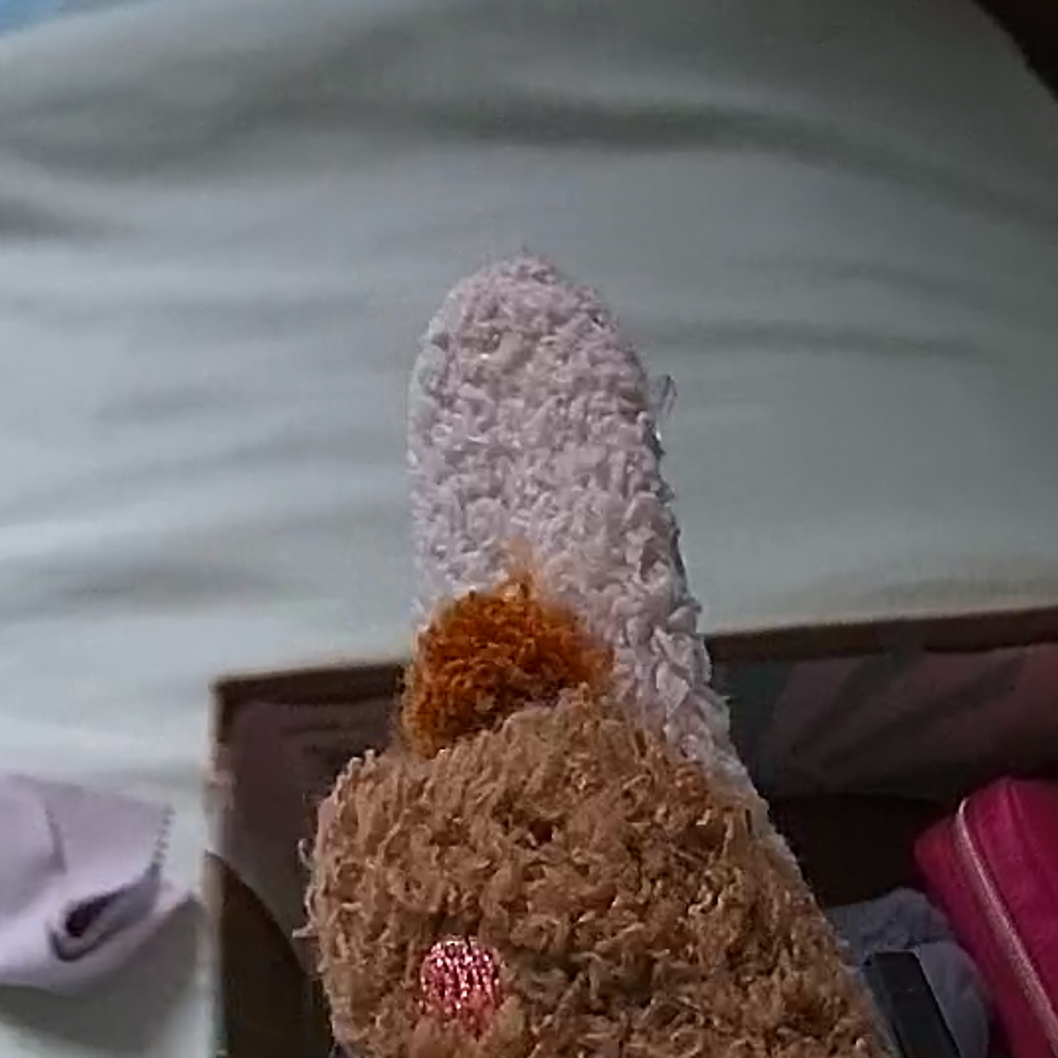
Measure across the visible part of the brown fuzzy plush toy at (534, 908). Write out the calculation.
Physical size ≈ 3.5 cm
Edges: (324, 986), (769, 822)
Size in pixels = √((769 − 324)² + (986 − 822)²) = 474 px
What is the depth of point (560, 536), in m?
0.109
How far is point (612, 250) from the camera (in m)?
0.496
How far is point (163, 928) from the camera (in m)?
0.354
